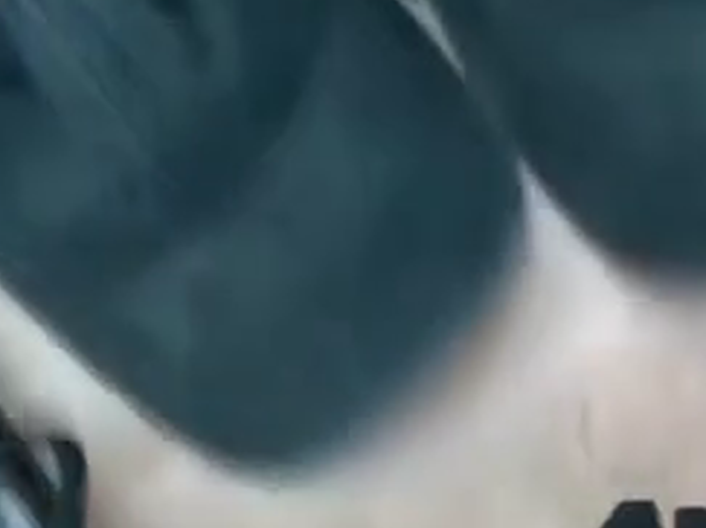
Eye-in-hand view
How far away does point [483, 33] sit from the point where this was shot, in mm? 285 millimetres
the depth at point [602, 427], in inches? 11.1 inches
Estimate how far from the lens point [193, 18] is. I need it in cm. 27.6 centimetres
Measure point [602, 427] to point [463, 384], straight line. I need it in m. 0.047 metres
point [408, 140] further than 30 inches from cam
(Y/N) N
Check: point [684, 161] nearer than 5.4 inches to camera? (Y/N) N
